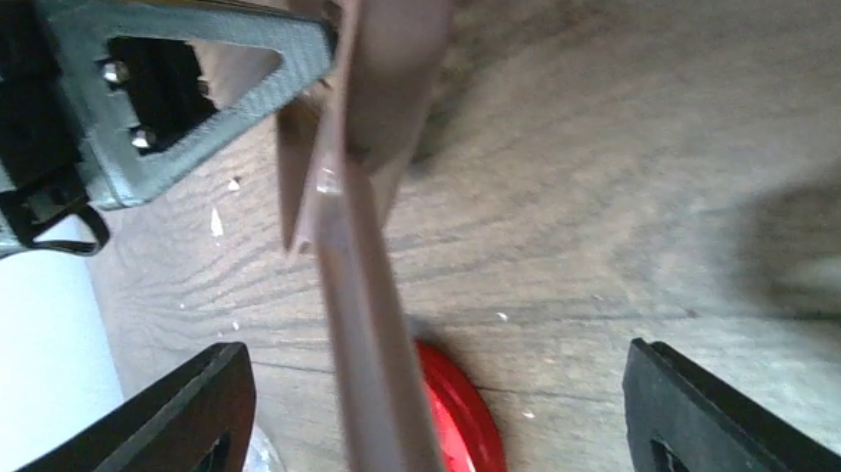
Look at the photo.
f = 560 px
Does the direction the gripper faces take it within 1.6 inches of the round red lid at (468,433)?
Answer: no
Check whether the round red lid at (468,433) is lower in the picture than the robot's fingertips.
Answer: yes
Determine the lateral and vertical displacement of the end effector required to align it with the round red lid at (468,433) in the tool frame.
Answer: 0.3 inches right, then 2.4 inches down
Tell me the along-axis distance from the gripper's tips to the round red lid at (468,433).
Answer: 1.5 inches
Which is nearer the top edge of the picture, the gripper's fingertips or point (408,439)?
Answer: the gripper's fingertips
